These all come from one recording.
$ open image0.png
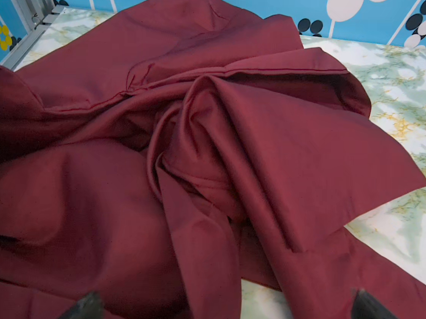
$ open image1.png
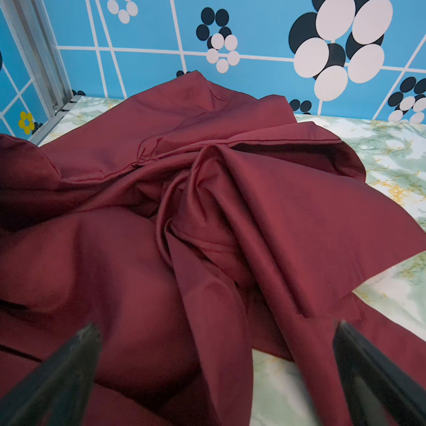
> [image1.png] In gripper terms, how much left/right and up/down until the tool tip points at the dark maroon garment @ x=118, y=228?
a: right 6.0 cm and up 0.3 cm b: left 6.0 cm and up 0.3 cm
b
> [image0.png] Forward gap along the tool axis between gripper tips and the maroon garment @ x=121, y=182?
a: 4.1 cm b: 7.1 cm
b
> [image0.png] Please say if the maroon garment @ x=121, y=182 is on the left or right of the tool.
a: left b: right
a
